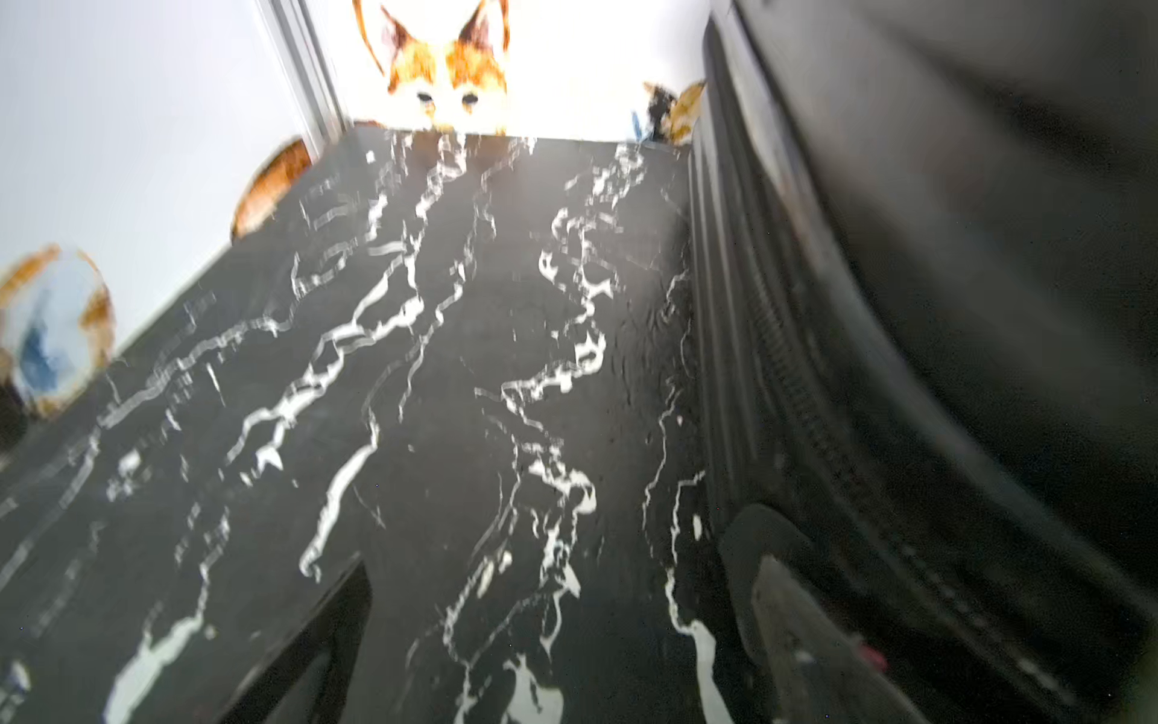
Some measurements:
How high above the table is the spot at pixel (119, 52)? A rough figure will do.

It's 83 mm up.

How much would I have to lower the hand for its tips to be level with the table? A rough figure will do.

The tips are 54 mm up.

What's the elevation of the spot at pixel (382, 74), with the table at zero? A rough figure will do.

It's 28 mm up.

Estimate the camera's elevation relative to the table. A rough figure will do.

It's 158 mm up.

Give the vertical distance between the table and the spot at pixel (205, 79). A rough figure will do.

Its height is 54 mm.

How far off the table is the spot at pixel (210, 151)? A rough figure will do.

Its height is 16 mm.

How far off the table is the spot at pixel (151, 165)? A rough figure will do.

It's 28 mm up.

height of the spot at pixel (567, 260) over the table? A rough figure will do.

Its height is 0 mm.

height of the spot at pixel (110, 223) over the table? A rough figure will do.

It's 16 mm up.

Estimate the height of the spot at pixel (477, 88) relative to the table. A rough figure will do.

Its height is 20 mm.

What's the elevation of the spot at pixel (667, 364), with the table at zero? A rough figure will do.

It's 0 mm up.

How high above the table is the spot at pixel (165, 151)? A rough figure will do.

Its height is 31 mm.

